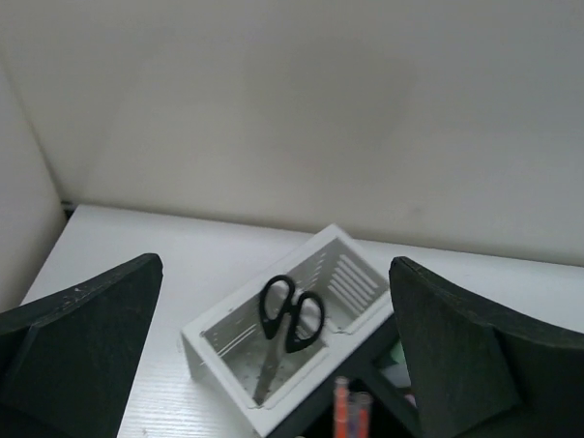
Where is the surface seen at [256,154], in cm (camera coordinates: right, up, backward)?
(-4.3, 7.9, -46.2)

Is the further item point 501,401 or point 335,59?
point 335,59

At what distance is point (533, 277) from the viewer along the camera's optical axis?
21.88 inches

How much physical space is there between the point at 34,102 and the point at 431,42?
0.432m

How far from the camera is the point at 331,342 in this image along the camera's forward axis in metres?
0.319

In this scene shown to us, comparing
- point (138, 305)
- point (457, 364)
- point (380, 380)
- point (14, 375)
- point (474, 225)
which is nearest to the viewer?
point (14, 375)

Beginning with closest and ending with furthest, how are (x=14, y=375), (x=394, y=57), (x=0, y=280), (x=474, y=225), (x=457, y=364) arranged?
1. (x=14, y=375)
2. (x=457, y=364)
3. (x=394, y=57)
4. (x=0, y=280)
5. (x=474, y=225)

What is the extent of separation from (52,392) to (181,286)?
1.354 ft

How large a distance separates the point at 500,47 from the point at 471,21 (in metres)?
0.041

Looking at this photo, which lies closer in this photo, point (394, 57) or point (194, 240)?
point (394, 57)

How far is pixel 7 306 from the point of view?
44.8cm

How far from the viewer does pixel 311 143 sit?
0.445 m

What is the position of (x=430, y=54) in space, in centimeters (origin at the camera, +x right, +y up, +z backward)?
(13.3, 15.7, -36.1)

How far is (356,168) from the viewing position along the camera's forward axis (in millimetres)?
471

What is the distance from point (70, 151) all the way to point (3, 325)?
1.541ft

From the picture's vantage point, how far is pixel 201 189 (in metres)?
0.512

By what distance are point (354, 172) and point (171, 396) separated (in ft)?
1.084

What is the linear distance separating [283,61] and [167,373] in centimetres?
35.2

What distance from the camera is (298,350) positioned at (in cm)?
32.2

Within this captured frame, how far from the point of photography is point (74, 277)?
473 millimetres

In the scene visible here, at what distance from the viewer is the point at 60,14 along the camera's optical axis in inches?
13.79

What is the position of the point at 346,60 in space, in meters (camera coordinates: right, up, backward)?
(0.053, 0.155, -0.369)
